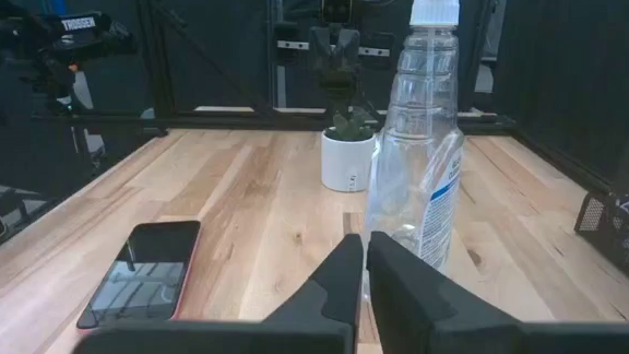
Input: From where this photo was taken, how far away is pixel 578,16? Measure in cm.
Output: Looks like 56.7 cm.
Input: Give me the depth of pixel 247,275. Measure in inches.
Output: 13.1 in or so.
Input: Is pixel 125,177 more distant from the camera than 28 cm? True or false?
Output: True
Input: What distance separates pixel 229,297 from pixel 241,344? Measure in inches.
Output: approx 11.5 in
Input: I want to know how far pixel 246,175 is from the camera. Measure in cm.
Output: It's roughly 54.7 cm from the lens.
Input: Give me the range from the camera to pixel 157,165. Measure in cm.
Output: Somewhere near 58.3 cm.
